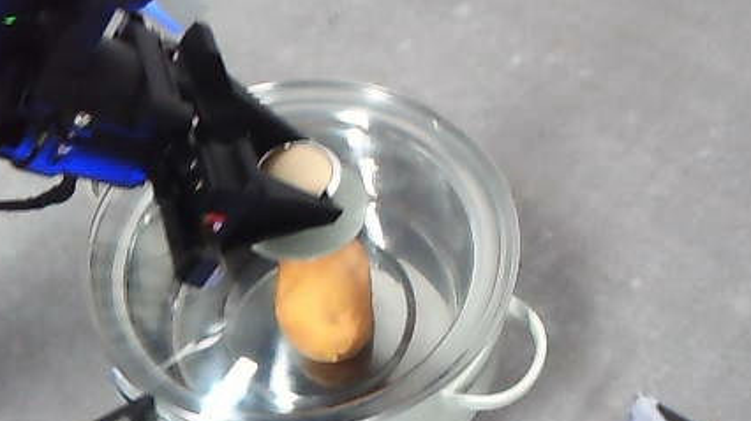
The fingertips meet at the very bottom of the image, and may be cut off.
Tell me the sideways offset of the lid at (208, 351) relative to the end effector.
[a] left: 12.4 cm [b] right: 12.4 cm

[a]

